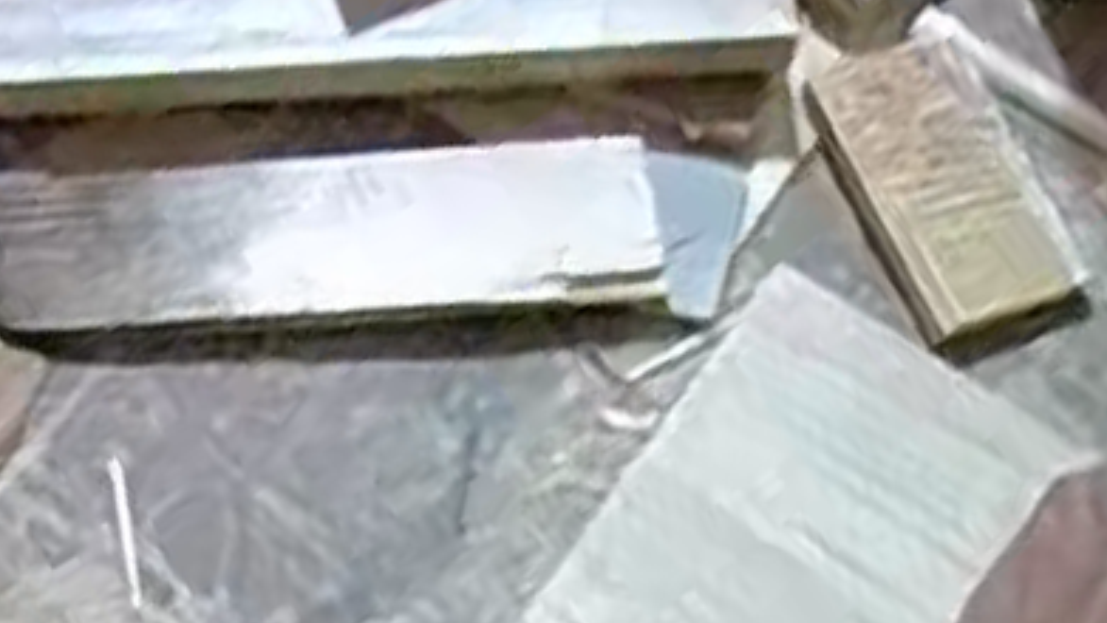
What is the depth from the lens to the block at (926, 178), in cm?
52.6
